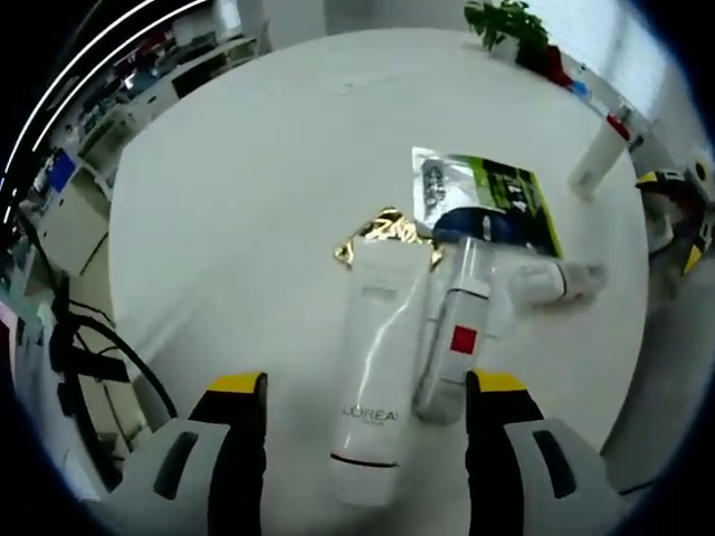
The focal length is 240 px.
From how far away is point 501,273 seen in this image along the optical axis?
17.6 cm

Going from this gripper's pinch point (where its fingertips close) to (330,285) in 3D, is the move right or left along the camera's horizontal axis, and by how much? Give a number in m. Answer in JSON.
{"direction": "left", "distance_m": 0.022}

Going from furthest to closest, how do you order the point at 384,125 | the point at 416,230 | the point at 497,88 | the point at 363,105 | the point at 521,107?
the point at 497,88 > the point at 521,107 > the point at 363,105 > the point at 384,125 > the point at 416,230

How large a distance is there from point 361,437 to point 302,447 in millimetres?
55

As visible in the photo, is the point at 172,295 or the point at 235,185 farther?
the point at 235,185

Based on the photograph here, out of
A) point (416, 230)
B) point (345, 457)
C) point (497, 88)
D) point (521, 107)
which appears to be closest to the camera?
point (345, 457)

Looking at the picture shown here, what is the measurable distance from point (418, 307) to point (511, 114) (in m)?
0.40

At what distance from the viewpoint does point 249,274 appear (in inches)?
7.26

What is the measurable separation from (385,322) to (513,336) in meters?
0.10

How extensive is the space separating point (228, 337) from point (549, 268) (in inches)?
10.46

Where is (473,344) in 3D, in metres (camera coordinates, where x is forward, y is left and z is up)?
(0.127, -0.067, -0.047)

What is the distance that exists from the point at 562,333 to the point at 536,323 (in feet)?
0.12

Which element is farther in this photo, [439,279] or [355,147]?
[355,147]

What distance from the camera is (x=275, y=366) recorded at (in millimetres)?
153

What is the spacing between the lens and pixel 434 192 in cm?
20.7

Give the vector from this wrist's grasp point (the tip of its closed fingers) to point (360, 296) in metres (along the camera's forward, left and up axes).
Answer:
(0.043, -0.001, 0.030)

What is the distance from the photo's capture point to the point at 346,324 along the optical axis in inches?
6.52

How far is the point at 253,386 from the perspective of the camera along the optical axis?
0.08m

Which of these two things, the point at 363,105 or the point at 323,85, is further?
the point at 323,85

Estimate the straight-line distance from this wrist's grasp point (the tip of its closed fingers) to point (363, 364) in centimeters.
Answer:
2.0

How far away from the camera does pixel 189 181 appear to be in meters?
0.24

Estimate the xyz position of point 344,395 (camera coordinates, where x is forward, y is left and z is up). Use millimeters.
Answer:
(132, 11, -80)

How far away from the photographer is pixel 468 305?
0.446 ft

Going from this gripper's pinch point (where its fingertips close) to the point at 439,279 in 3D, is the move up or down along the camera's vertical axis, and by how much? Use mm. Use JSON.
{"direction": "up", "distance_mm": 41}

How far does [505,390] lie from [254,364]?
0.534 ft

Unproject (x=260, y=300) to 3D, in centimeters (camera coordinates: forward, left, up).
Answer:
(17.4, 8.0, -2.7)

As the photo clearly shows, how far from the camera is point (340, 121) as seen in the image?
0.27m
